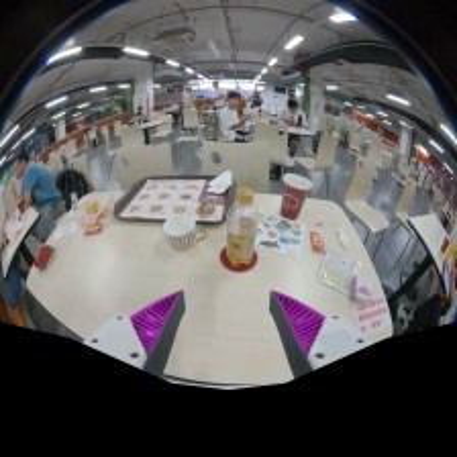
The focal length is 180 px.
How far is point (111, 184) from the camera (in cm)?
239.4
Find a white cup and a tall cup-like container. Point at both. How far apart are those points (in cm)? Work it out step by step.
White cup: at (182, 231), depth ≈ 42.1 cm
Tall cup-like container: at (243, 215), depth ≈ 31.9 cm
Difference across the image ≈ 14.3 cm
Depth difference = 42.1 - 31.9 = 10.2 cm
Straight-line distance = √(difference across the image² + depth difference²) = √(14.3² + 10.2²) = 17.6 cm
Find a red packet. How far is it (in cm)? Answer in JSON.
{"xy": [317, 245], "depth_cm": 46.0}
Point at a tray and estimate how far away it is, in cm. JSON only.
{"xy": [229, 196], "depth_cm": 57.7}
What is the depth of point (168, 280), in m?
0.370
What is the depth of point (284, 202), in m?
0.521
